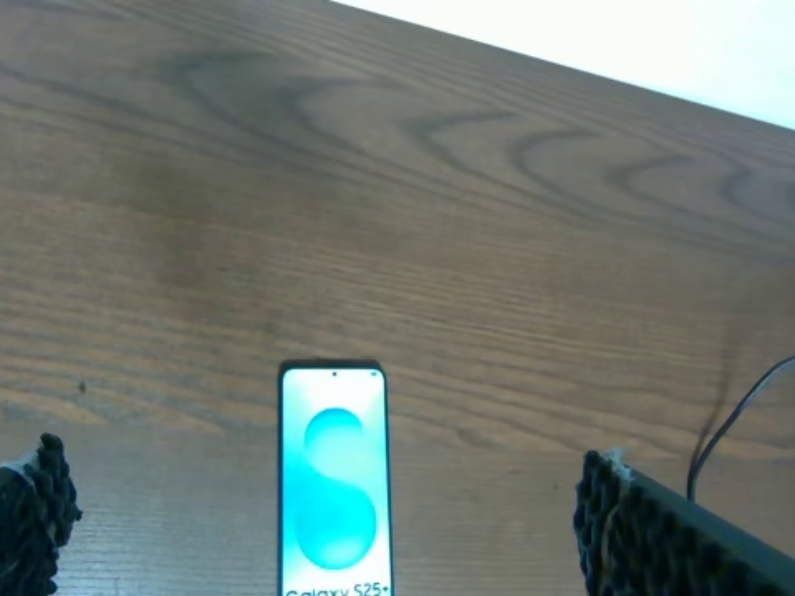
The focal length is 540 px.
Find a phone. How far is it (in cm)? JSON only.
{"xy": [335, 494], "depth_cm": 35.1}
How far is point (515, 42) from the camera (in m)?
0.479
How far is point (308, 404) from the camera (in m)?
0.359
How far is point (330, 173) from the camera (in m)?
0.410
